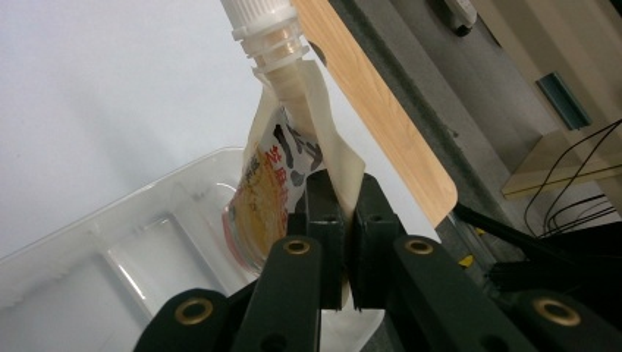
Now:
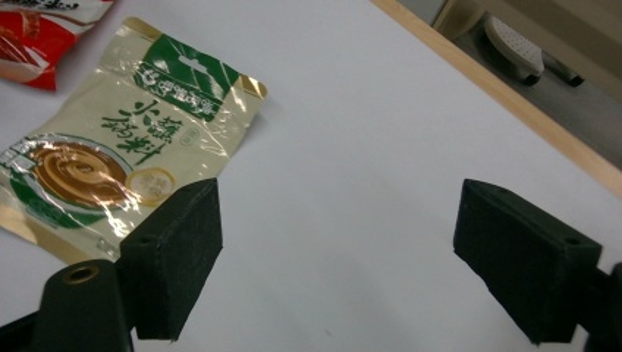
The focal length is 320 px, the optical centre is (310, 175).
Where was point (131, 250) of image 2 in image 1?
on the gripper
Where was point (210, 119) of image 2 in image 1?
out of view
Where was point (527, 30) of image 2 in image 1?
out of view
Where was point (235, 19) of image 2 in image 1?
out of view
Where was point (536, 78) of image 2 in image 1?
[466, 29]
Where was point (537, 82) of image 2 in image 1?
[467, 34]
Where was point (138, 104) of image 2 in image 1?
out of view
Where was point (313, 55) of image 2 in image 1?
out of view
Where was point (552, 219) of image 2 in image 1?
on the gripper
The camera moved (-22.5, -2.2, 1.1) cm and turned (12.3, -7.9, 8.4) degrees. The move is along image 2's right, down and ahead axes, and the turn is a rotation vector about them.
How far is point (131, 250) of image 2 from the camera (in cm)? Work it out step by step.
In image 1: it moves with the camera, so can't triangulate
Depth ~ 6.3 cm
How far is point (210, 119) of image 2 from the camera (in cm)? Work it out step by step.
In image 1: out of view, so can't triangulate
Depth ~ 24.9 cm
